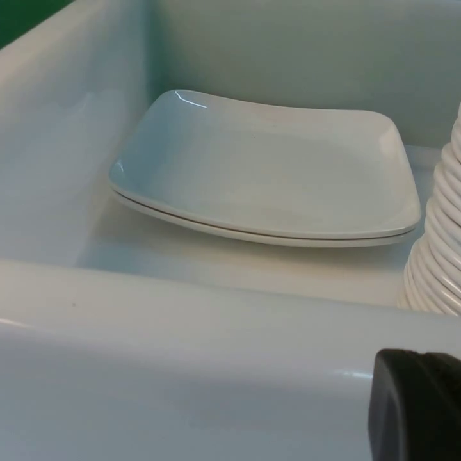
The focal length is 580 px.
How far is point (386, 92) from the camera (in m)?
0.585
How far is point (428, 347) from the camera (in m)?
0.143
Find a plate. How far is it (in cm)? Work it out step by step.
Position in the image: (246, 167)
Opposite edges: (122, 151), (414, 184)
Size in pixels = √((414 - 122)² + (184 - 151)²) = 294 px
True size ≈ 24.6 cm
Distance from the camera = focal length × true size / size in pixels = 580 × 24.6 / 294 = 48.5 cm
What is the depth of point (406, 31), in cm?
55.6
